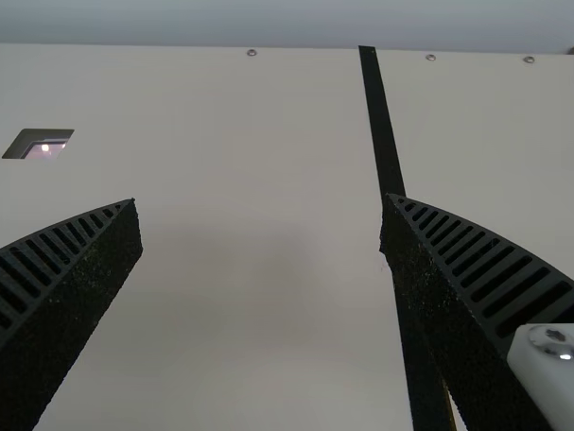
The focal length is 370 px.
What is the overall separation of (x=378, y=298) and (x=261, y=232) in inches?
4.60

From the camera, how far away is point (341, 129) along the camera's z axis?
1.402 ft

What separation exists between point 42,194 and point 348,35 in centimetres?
48.2

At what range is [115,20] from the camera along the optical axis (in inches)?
22.57

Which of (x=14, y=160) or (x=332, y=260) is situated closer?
(x=332, y=260)

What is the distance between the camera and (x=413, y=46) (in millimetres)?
588

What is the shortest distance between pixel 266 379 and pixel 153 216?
182mm

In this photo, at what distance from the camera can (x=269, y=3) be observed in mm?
550

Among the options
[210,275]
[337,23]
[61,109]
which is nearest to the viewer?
[210,275]

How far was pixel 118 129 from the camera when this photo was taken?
42.7 centimetres

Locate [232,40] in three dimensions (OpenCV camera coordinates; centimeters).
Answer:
(-8.8, -28.2, 59.0)

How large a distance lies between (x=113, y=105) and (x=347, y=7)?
36.6 cm

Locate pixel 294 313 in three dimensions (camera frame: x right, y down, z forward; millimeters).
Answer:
(6, 77, 292)

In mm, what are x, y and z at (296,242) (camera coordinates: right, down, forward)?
(8, 24, 333)

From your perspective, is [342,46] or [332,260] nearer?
[332,260]

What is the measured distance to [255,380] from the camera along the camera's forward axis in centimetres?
26.1

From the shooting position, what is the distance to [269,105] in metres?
0.454

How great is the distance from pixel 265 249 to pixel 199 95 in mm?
245

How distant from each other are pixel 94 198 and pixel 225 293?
0.173 metres

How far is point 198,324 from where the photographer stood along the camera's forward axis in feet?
0.938

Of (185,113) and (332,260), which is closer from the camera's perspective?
(332,260)

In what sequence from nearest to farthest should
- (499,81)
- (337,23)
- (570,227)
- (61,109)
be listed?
(570,227) < (61,109) < (499,81) < (337,23)

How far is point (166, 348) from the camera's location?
0.275 metres
